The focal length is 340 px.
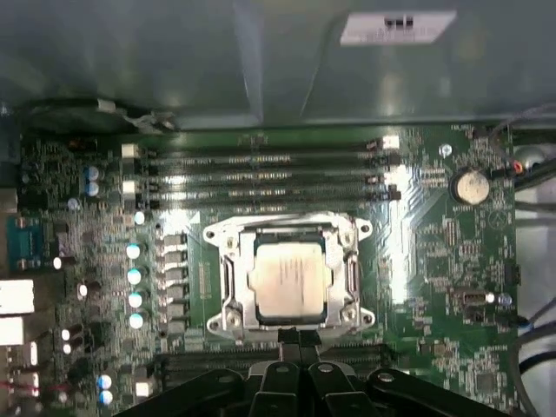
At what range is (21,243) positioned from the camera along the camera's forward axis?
0.658ft

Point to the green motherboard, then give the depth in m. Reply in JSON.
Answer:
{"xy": [435, 286], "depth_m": 0.216}

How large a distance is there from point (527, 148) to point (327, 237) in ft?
0.507

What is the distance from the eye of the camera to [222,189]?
0.696 feet

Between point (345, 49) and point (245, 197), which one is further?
point (245, 197)

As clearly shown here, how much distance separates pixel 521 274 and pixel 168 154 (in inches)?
9.69

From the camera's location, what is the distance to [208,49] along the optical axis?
0.118m

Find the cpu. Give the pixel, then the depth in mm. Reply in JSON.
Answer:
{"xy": [288, 279], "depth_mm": 206}

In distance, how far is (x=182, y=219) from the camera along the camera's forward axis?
0.212m

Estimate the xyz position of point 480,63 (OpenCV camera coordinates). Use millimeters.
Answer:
(77, -57, 129)

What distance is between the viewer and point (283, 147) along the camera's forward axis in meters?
0.212

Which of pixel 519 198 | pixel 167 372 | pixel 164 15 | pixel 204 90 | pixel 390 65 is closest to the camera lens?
pixel 164 15

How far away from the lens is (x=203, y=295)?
21.3 cm

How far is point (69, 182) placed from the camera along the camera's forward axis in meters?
0.211

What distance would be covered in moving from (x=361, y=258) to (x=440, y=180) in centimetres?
7.0

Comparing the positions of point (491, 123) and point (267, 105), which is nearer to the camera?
point (267, 105)

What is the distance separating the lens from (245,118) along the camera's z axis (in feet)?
0.667

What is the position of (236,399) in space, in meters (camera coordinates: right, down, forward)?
(-0.013, 0.057, 0.105)

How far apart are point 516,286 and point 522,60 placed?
0.150 metres
